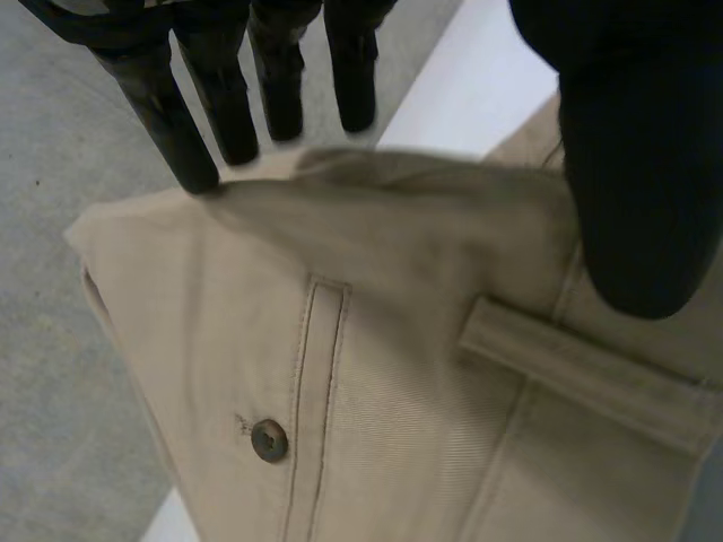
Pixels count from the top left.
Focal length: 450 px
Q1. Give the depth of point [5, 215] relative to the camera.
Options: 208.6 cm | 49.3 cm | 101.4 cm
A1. 49.3 cm

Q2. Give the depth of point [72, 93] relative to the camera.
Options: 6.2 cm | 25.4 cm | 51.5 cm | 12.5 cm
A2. 51.5 cm

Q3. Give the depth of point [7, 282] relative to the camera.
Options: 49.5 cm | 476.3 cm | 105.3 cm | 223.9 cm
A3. 49.5 cm

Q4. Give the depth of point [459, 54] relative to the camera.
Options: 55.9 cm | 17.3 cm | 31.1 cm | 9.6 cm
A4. 55.9 cm

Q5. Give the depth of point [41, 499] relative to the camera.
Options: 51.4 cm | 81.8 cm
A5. 51.4 cm

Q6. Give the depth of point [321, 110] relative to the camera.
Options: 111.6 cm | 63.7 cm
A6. 63.7 cm

